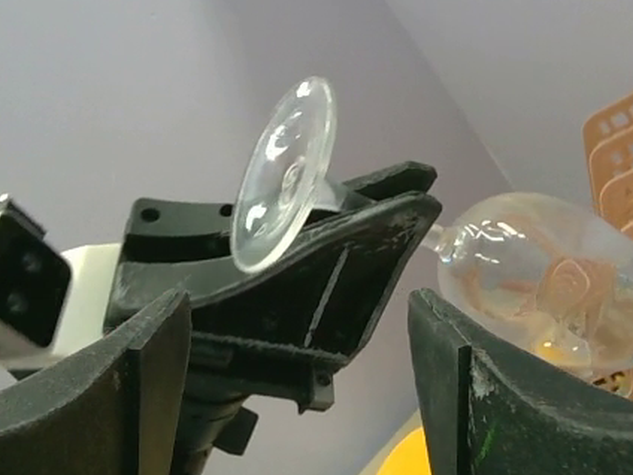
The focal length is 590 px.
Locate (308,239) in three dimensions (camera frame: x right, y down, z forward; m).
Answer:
(-0.003, 0.001, 0.212)

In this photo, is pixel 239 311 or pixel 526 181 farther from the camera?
pixel 526 181

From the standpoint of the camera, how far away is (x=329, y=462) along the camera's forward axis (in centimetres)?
92.0

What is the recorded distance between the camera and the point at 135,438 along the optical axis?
0.097 m

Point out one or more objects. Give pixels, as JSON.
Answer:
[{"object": "wine glass", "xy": [556, 271]}]

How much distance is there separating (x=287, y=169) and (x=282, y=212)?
0.055ft

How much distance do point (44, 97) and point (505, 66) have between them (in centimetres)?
62.1

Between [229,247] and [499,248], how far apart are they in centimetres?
10.7

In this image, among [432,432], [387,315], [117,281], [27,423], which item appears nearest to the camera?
[27,423]

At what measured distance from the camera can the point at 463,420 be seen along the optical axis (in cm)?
9.9

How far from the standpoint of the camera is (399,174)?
0.211 meters

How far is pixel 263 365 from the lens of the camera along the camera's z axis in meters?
0.242

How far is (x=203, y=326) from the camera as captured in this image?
0.742 feet

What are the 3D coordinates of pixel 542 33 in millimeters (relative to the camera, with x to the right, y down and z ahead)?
(273, -246, 710)

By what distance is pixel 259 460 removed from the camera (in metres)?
0.885

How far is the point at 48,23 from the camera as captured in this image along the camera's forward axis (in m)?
0.755

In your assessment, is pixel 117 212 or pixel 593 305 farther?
pixel 117 212

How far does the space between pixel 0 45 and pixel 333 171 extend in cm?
48.2
